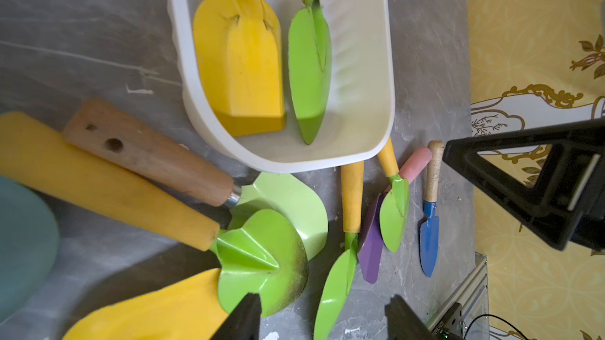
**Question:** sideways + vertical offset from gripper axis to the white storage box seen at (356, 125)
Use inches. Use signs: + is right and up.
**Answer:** (+1.4, +1.3)

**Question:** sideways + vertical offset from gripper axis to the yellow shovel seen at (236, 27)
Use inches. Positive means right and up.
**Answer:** (-2.0, +4.0)

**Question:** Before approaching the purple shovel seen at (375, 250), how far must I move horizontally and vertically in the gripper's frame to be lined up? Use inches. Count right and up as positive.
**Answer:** (+2.7, -4.2)

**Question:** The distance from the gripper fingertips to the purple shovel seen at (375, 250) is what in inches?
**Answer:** 7.6

